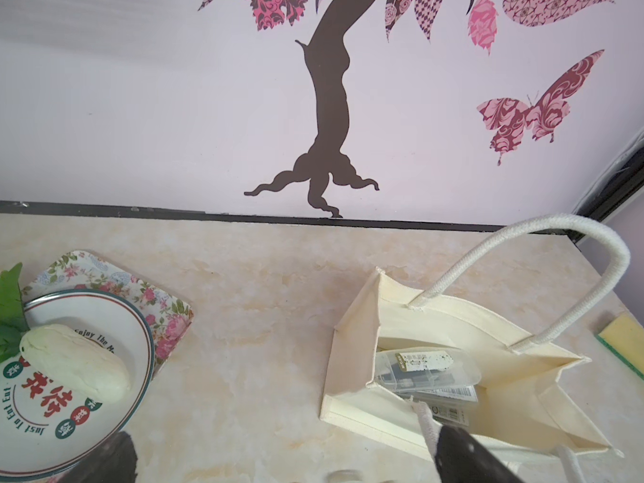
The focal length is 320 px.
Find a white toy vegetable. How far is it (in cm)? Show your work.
Pixel: (74, 361)
Edges: (25, 333), (126, 392)
Apparent size = sqrt((126 - 25)^2 + (392 - 333)^2) = 117 px
Actual size: about 12.5 cm
Depth = focal length * actual size / apparent size = 320 * 12.5 / 117 = 34.2 cm
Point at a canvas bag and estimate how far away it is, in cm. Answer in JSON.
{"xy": [531, 420], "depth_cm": 32.7}
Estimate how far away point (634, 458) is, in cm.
41.7
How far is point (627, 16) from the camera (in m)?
0.441
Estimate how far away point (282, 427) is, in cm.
37.4
